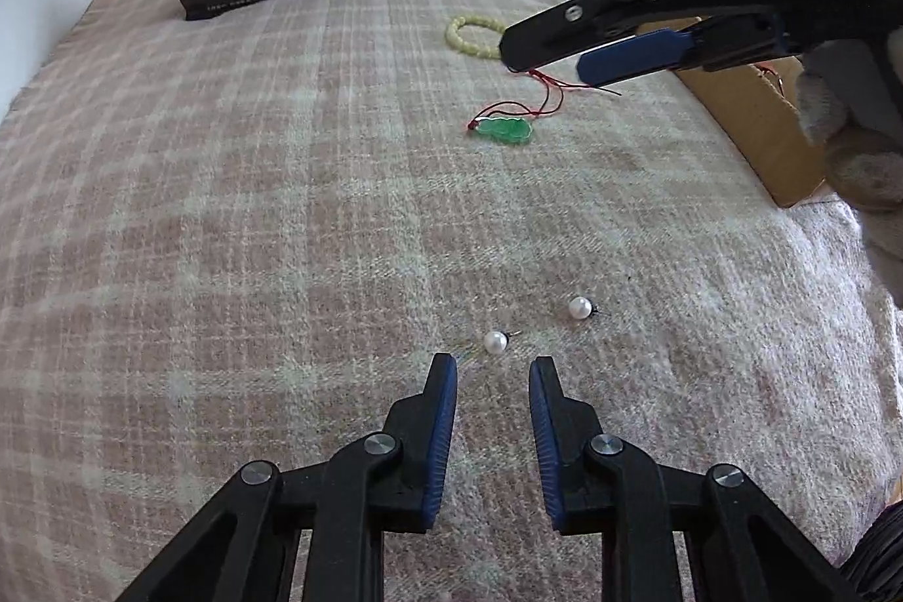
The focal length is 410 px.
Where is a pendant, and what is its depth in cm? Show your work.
Pixel: (506, 130)
Edge pixels: (473, 128), (532, 132)
Size in pixels = sqrt((532 - 473)**2 + (132 - 128)**2) = 59 px
True size ~ 3.1 cm
Distance from the camera = focal length * true size / size in pixels = 410 * 3.1 / 59 = 21.5 cm
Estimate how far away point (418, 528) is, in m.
0.064
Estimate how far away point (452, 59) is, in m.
0.240
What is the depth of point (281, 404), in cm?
11.8
